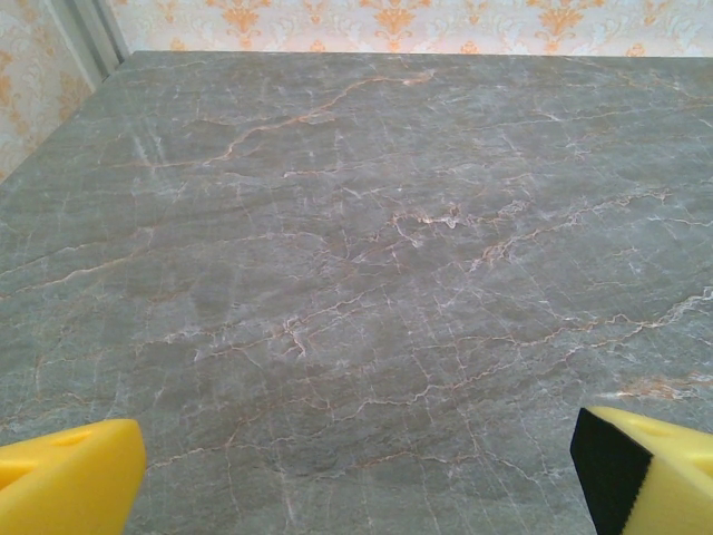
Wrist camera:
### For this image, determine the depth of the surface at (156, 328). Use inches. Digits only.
8.3

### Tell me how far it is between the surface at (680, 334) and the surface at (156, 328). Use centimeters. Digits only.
24.3

